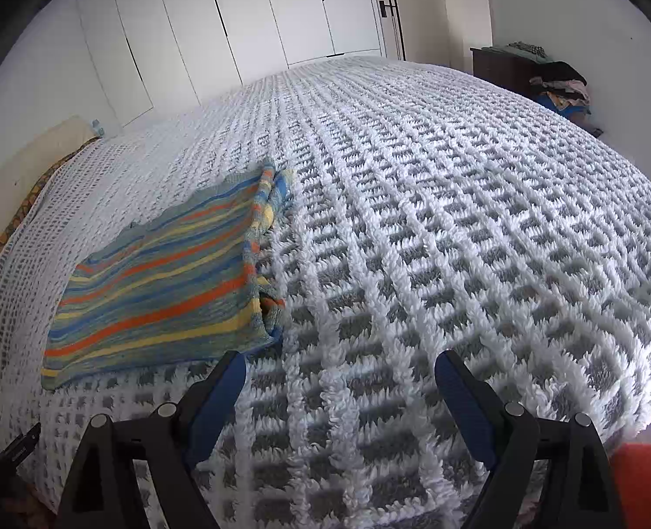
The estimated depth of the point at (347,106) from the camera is 48.7 cm.
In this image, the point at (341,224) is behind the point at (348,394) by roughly 10.4 cm.
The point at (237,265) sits 20.5 cm from the camera.
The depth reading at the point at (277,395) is 14.1 cm.
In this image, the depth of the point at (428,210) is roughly 22.6 cm.
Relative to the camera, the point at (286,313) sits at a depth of 18.3 cm.
